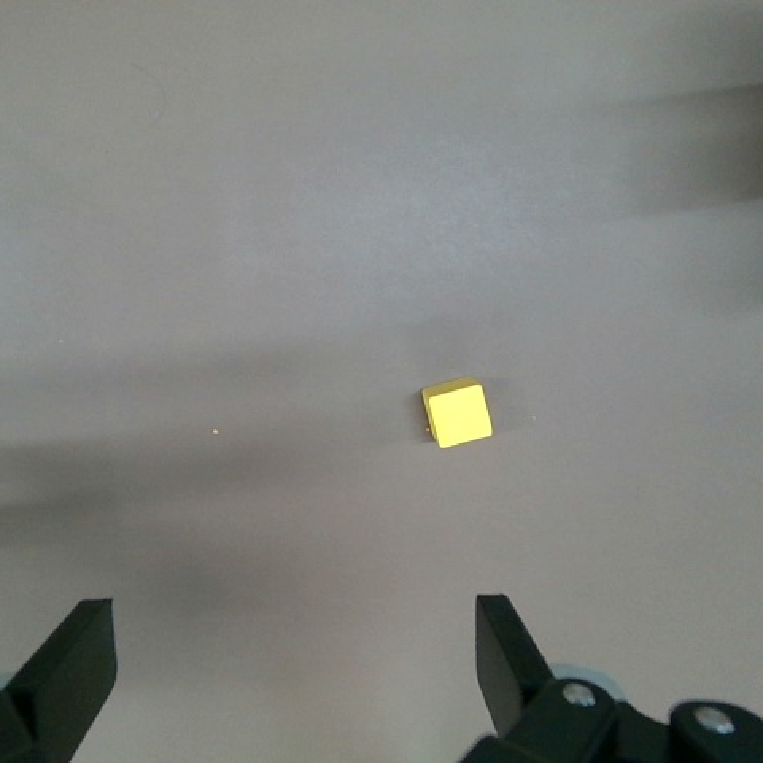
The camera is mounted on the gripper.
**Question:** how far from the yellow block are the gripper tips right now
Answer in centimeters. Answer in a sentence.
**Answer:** From the end effector fingertips to the yellow block it is 40.8 centimetres.

